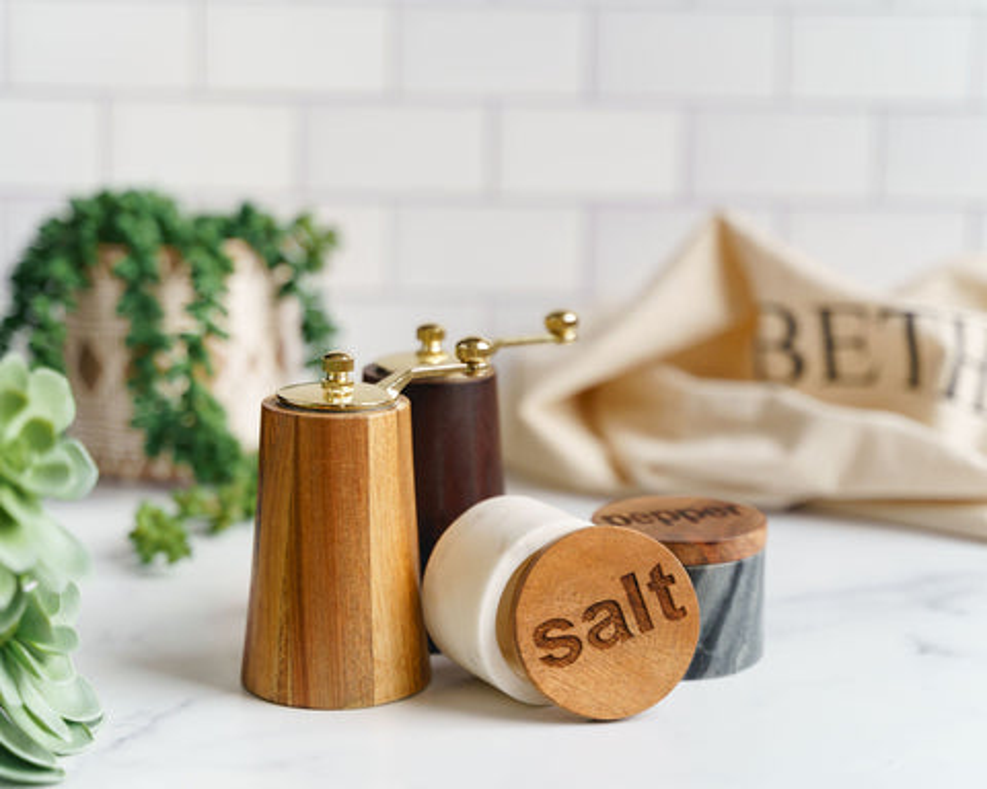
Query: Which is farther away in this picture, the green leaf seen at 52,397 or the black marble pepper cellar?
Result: The black marble pepper cellar.
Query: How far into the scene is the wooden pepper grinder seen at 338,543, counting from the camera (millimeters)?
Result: 813 mm.
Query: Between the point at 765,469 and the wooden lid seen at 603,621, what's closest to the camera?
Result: The wooden lid seen at 603,621.
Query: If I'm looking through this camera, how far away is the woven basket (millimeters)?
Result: 1144 mm.
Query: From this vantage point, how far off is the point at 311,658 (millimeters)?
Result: 821 mm.
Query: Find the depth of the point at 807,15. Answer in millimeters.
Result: 1304 mm.
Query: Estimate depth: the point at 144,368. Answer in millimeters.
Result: 1098 mm.
